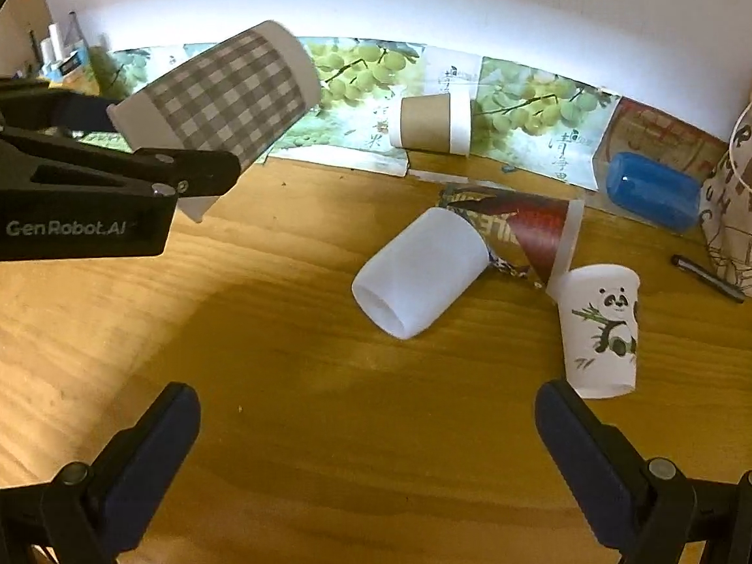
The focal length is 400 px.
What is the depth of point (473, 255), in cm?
28.2
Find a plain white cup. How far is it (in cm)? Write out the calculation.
Position in the image: (404, 288)
Edges: (390, 241), (452, 303)
Apparent span = sqrt((452 - 390)^2 + (303 - 241)^2) = 88 px
Actual span: about 6.1 cm
Distance = focal length * actual span / apparent span = 400 * 6.1 / 88 = 27.7 cm
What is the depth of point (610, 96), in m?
0.34
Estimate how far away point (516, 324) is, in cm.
29.8
